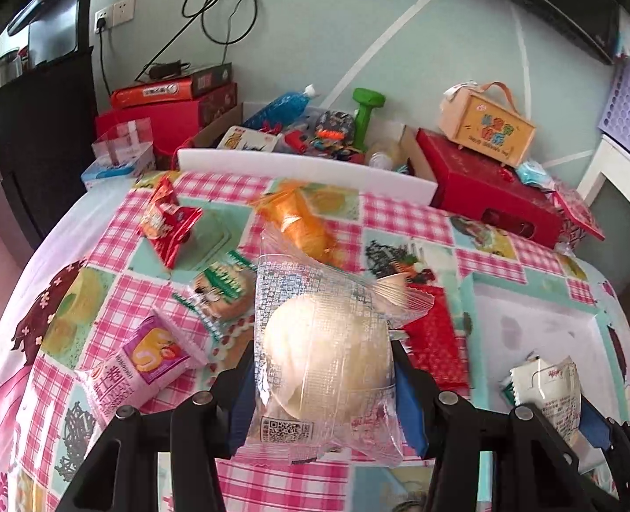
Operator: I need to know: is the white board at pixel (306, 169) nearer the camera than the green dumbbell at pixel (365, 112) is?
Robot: Yes
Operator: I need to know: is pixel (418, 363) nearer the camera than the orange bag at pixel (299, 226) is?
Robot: Yes
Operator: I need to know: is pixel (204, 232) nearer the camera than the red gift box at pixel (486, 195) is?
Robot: Yes
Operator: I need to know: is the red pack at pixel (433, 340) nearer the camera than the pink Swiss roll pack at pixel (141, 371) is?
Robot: No
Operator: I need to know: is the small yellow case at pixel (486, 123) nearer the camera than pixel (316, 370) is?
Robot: No
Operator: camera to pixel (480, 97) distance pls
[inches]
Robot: Around 16.3 in
